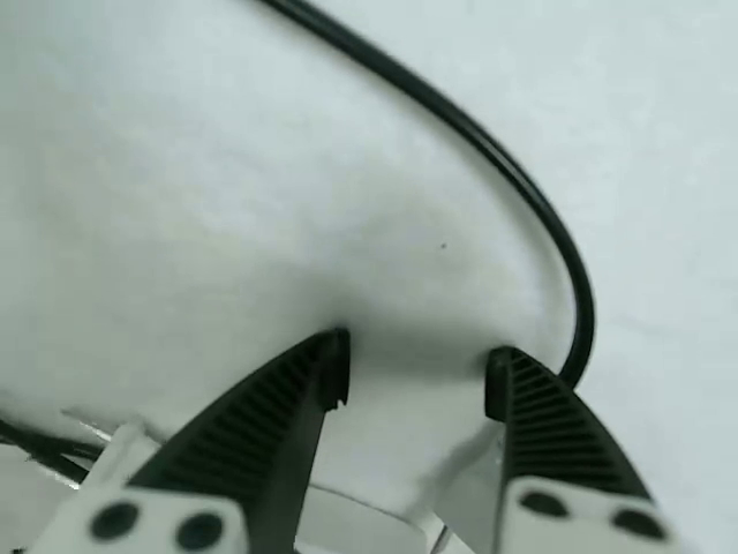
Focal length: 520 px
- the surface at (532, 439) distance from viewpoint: 9.7 cm.
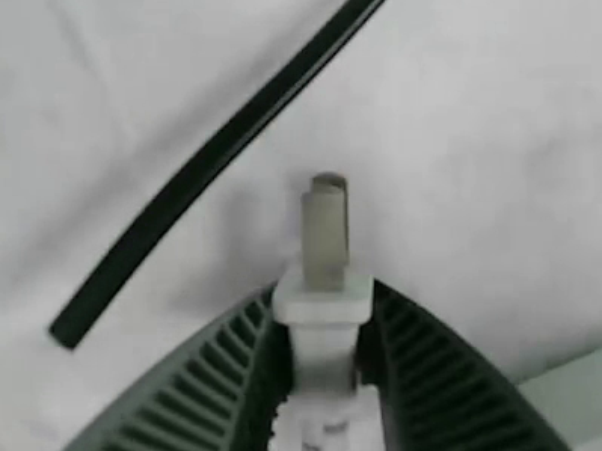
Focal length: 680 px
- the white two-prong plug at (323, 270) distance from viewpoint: 10.9 cm.
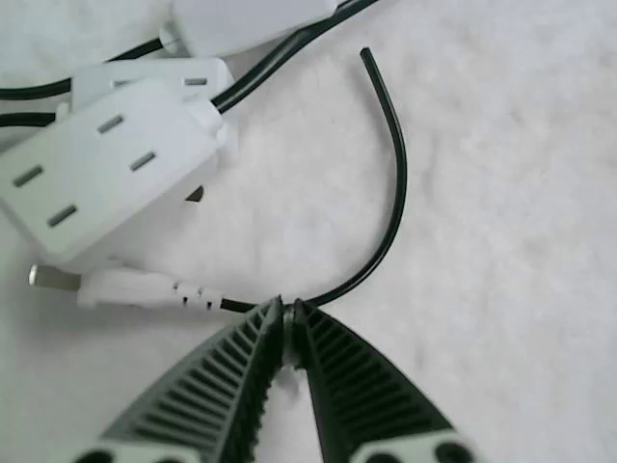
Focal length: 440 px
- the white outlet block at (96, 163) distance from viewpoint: 10.2 cm.
